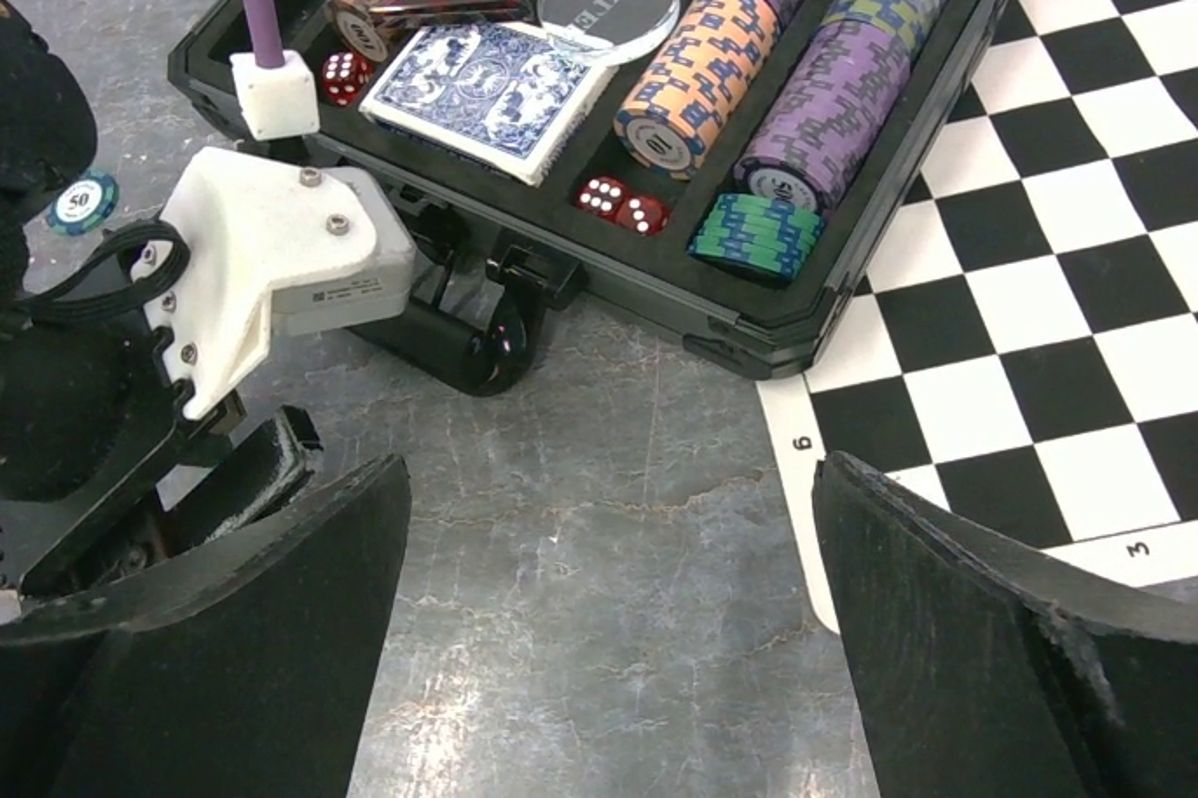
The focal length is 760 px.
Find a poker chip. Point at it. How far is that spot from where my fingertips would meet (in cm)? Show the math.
Where the fingertips would meet: pixel (609, 466), depth ≈ 15.0 cm
Poker chip: pixel (84, 205), depth ≈ 39.9 cm
Forward = object depth - fingertip depth = 39.9 - 15.0 = 24.9 cm
Right of the fingertips ≈ -28.3 cm
Down from the fingertips ≈ -11.1 cm
Total distance = √(forward² + right² + down²) = √(24.9² + (-28.3)² + (-11.1)²) = 39.3 cm
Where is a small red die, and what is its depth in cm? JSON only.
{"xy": [346, 68], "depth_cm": 34.0}
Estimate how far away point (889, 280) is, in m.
0.31
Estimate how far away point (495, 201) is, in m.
0.29
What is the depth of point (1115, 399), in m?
0.28
